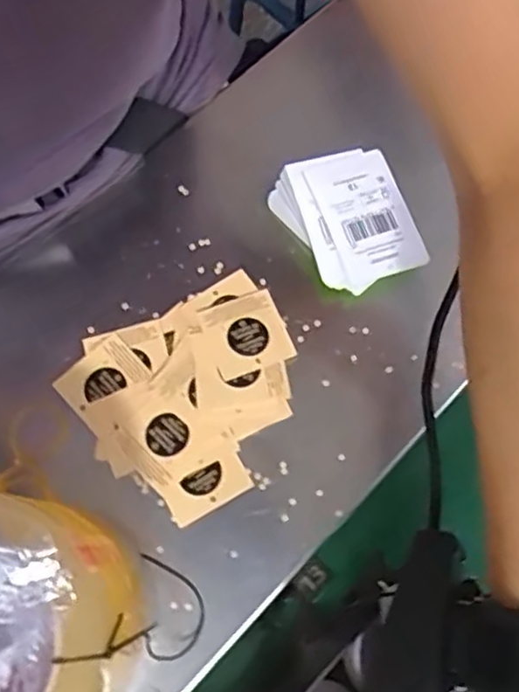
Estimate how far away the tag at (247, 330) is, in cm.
36.8
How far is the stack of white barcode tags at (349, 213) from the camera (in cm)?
38.8
